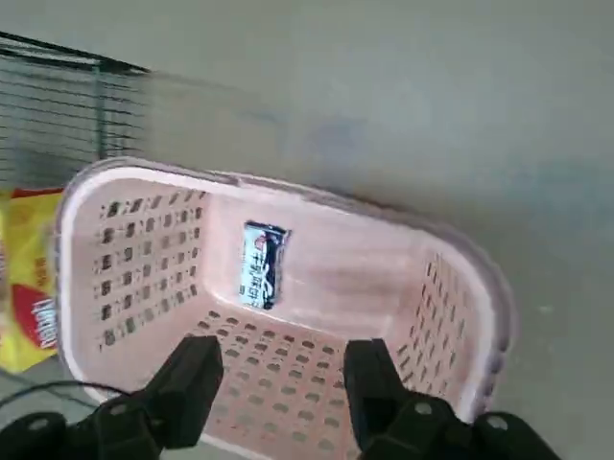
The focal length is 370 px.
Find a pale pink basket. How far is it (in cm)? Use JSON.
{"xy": [365, 278], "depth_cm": 38.5}
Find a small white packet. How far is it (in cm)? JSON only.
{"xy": [261, 266], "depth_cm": 38.4}
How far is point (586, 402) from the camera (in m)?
0.366
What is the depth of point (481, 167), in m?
0.341
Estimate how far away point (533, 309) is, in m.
0.358
